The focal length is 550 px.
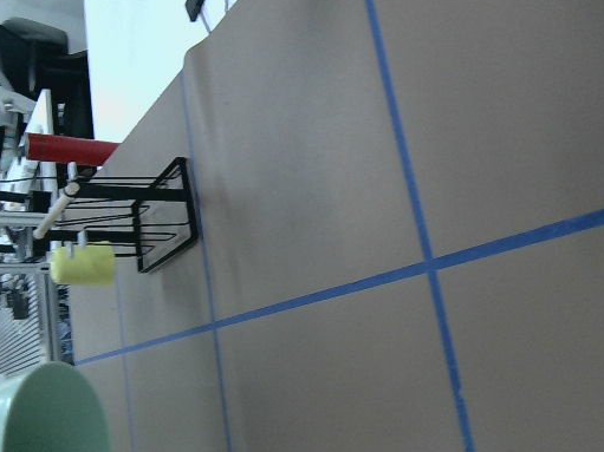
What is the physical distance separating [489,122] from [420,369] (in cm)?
22.1

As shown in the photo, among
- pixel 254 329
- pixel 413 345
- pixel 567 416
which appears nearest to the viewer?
pixel 567 416

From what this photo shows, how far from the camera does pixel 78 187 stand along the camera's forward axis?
710 mm

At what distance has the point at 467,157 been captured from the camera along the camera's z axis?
455mm

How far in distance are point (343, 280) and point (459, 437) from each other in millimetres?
186

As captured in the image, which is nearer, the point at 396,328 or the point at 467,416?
the point at 467,416

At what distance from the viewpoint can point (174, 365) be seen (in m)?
0.86

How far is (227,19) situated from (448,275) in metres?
0.49

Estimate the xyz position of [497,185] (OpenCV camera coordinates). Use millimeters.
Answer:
(153, -31, 433)

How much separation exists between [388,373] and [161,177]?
502mm

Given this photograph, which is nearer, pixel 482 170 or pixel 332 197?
pixel 482 170

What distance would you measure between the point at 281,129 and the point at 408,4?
0.21 m

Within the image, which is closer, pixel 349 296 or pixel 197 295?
pixel 349 296

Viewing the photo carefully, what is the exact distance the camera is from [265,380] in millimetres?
665

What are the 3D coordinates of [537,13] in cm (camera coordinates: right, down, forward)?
(17.2, -15.5, 40.8)

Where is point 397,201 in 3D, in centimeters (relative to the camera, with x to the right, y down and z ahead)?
(8.9, -2.3, 50.9)

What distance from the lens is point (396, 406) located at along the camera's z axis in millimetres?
504

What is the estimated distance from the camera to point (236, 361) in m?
0.72

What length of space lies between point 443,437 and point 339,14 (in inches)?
16.86

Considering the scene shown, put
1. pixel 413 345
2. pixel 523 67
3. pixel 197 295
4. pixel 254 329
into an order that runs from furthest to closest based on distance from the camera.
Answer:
pixel 197 295
pixel 254 329
pixel 413 345
pixel 523 67

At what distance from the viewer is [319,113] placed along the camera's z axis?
605mm

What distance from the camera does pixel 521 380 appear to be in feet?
1.35

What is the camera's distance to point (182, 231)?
2.673ft
